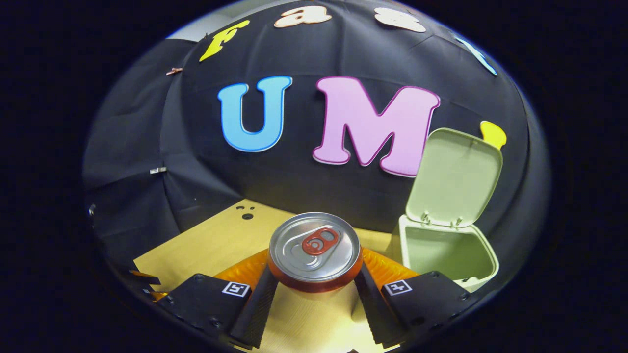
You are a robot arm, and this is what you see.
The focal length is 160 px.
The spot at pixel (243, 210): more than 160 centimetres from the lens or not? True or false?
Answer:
false
